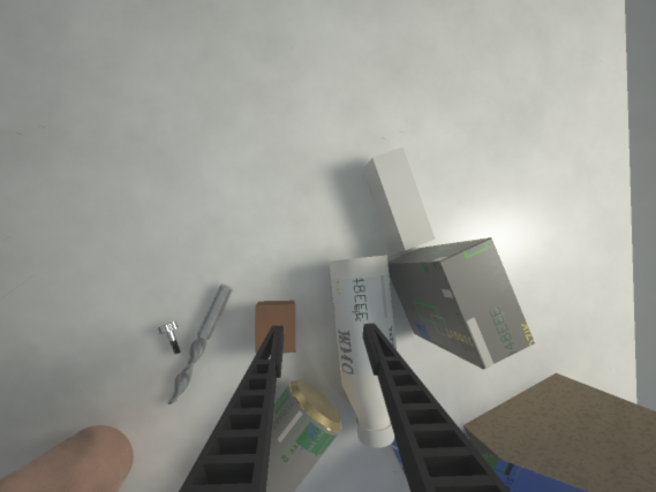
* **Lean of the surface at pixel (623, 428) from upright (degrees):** 0
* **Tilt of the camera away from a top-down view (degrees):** 10
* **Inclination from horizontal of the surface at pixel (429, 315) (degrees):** 90
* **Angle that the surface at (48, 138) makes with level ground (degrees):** 0
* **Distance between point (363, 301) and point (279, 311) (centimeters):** 7
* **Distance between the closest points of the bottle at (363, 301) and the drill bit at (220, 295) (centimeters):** 8
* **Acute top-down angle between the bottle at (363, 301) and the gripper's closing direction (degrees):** 85
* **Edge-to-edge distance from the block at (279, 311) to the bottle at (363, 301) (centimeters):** 3
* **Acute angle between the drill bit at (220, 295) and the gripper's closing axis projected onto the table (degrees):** 64
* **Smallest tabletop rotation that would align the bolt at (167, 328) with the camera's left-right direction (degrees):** 71
